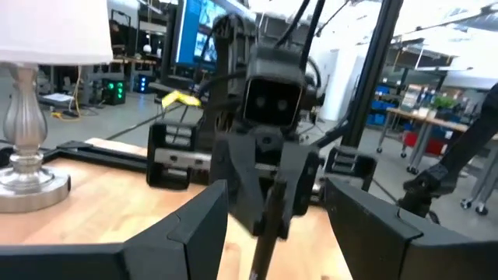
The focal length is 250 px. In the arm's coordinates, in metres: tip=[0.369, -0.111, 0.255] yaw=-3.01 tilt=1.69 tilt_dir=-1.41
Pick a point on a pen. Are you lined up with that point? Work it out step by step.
Pen: at (263, 233)
Where the gripper would land if lowered straight down: below the picture
Offset right in the picture ≈ 0.003 m
Offset up in the picture ≈ 0.012 m
Picture right, in the arm's axes = (cos(yaw), sin(yaw)) = (cos(-3.01), sin(-3.01)) = (-0.991, -0.131)
Picture up, in the arm's axes = (-sin(yaw), cos(yaw)) = (0.131, -0.991)
Move = offset right × picture right + offset up × picture up = 0.003 × (-0.991, -0.131) + 0.012 × (0.131, -0.991) = (-0.001, -0.012) m
New position = tip + move = (0.369, -0.111) + (-0.001, -0.012) = (0.368, -0.123) m
Length of the move = √((-0.001)² + (-0.012)²) = 0.012 m
Lined up (within 0.02 m)? 0.012 < 0.02, so yes
